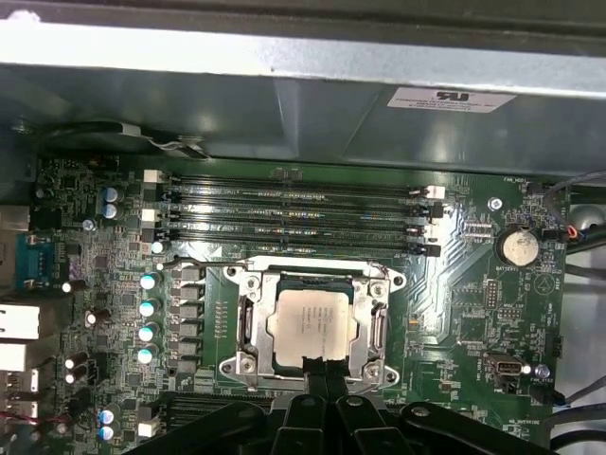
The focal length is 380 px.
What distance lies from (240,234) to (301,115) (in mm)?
102

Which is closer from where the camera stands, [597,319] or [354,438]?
[354,438]

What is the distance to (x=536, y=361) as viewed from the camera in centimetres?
21.7

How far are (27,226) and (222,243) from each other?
9.7 centimetres

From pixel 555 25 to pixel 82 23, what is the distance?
0.078 meters

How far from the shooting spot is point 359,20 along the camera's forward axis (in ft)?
0.201

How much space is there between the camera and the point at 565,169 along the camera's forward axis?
0.181 metres

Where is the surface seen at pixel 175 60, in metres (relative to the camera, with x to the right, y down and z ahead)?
(-0.021, -0.029, 0.062)

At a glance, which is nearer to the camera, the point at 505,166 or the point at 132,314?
the point at 505,166

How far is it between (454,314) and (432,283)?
0.022m

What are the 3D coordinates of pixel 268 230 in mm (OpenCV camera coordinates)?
(-19, -1, 213)

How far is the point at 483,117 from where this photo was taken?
114 mm

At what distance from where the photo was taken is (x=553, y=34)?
0.201ft

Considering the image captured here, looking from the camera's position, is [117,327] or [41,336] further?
[117,327]

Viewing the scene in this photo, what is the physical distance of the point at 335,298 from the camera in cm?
20.7

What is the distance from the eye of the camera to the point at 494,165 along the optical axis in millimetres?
188

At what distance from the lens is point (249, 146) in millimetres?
185

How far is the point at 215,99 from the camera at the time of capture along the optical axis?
0.389ft

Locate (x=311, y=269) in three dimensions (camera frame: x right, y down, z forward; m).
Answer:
(0.005, 0.021, 0.212)

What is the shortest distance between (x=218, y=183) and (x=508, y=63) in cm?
17.1

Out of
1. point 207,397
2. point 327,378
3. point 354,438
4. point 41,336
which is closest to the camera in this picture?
point 354,438

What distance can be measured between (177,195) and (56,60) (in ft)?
0.491

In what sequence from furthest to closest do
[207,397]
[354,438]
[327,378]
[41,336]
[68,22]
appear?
[207,397], [41,336], [327,378], [354,438], [68,22]
